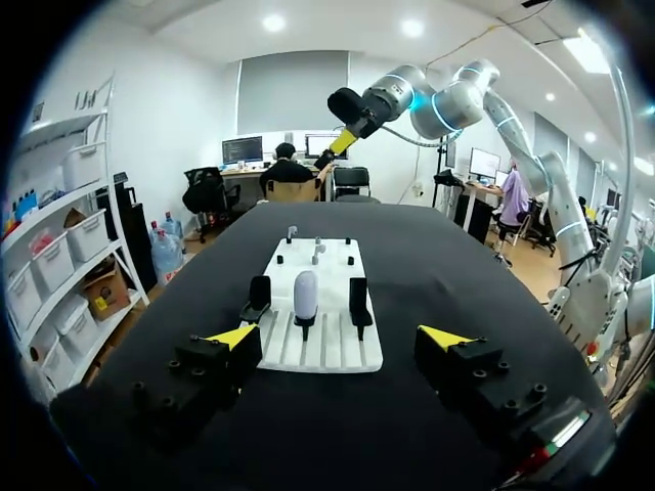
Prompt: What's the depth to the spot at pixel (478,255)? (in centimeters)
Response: approximately 41.9cm

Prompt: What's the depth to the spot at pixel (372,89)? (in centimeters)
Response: approximately 35.3cm

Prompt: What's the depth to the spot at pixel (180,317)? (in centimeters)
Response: approximately 22.7cm

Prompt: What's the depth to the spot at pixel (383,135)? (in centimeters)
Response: approximately 254.8cm

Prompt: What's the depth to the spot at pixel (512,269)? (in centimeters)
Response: approximately 168.3cm

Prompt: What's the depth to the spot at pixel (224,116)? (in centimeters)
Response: approximately 235.1cm

